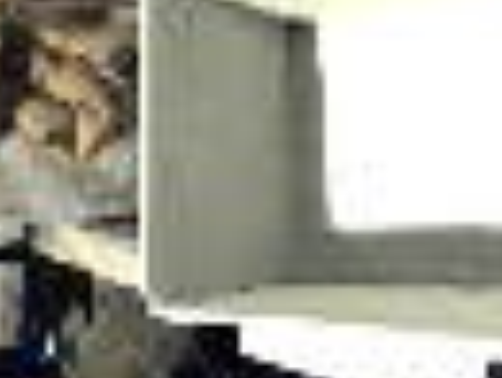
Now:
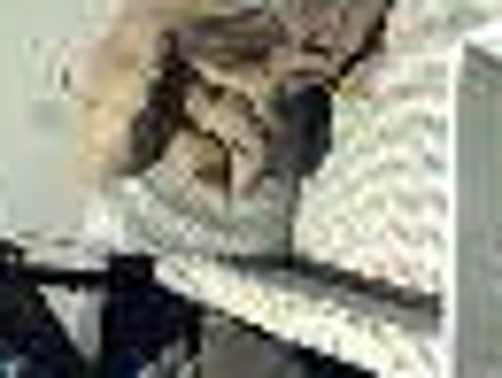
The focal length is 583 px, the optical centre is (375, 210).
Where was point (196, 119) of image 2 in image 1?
[42, 86]
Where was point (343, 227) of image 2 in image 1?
hidden
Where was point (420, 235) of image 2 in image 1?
hidden
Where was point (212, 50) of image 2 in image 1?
[49, 16]
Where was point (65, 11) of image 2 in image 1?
out of view
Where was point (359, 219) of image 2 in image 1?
hidden
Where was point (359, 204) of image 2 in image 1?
hidden
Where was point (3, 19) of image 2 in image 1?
out of view
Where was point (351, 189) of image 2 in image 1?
hidden
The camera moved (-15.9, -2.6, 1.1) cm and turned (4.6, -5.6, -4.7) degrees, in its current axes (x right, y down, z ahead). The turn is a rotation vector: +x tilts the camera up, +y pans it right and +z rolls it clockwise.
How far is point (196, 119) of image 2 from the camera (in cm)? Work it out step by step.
Same point in image 1: (42, 86)
Lens distortion: too large to triangulate
Depth by eye ≈ 96.9 cm
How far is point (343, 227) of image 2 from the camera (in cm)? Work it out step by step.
Same point in image 1: hidden, so can't triangulate
Depth by eye ≈ 107.9 cm
